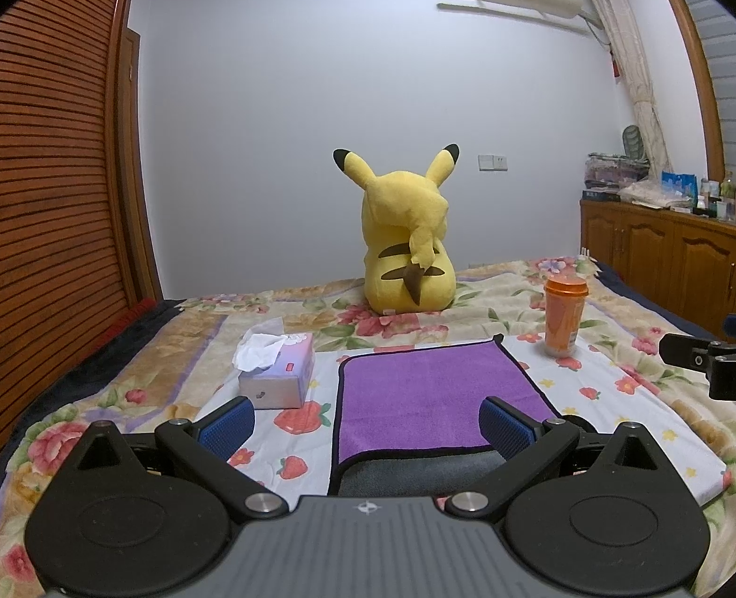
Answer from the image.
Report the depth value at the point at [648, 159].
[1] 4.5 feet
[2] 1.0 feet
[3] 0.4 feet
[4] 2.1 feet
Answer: 1
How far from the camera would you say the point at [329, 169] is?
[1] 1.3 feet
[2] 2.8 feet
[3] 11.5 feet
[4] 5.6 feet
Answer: 4
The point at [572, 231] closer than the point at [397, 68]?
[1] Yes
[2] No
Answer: 2
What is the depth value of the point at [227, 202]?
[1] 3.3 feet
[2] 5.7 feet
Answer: 2
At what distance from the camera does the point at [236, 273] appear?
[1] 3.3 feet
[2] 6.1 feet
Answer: 2
